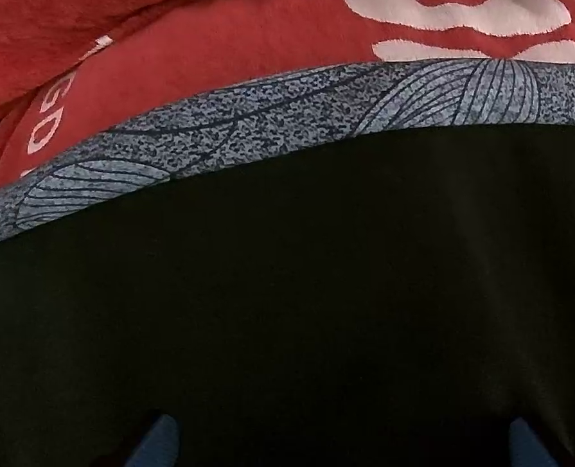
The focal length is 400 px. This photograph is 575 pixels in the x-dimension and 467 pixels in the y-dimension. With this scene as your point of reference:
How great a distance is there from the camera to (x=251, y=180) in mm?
146

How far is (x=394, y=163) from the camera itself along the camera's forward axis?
13.8 cm

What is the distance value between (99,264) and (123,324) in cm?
2.8

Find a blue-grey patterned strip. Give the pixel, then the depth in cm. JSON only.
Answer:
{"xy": [273, 118], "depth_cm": 14.2}

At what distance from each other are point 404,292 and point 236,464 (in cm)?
7.9

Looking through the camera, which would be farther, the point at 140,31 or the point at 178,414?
the point at 140,31

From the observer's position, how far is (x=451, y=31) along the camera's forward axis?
18.1cm

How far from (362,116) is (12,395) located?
189 mm

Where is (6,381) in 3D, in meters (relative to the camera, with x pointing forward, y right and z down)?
(0.140, -0.134, 0.060)

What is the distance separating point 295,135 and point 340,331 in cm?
7.2

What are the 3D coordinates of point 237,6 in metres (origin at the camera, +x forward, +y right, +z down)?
(0.210, -0.034, -0.137)

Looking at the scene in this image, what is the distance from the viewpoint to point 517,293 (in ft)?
0.378

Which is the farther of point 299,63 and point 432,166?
point 299,63

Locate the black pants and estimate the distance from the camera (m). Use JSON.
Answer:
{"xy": [337, 279], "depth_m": 0.128}

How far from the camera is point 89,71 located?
0.221m

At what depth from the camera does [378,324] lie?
0.393 ft

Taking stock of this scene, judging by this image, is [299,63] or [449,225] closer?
[449,225]

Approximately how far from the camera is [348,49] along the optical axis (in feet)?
0.611

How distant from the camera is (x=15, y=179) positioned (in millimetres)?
213
